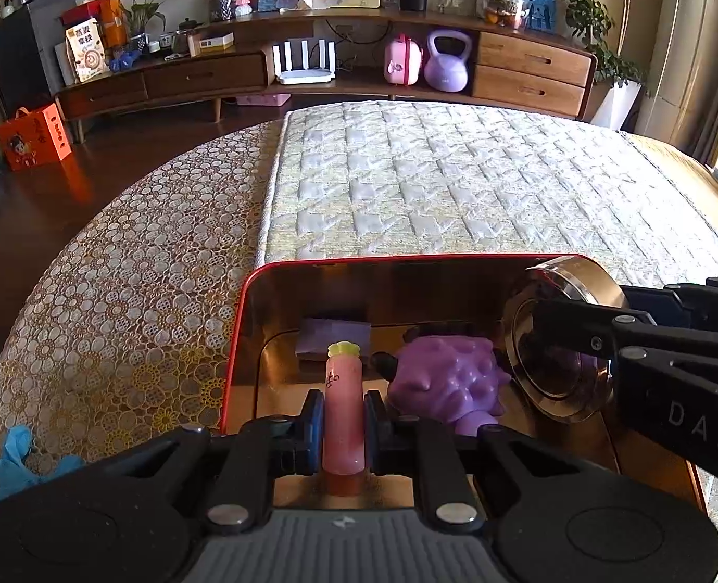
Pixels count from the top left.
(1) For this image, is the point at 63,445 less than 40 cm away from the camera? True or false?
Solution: True.
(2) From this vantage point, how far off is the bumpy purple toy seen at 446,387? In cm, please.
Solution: ~14.5 cm.
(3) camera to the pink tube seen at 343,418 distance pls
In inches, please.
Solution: ~5.1 in.
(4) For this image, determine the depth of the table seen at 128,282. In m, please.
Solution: ~0.255 m.
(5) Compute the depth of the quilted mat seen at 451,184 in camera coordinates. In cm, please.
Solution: ~33.5 cm.
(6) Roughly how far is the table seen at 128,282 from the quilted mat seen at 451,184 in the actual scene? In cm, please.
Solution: ~28.1 cm.
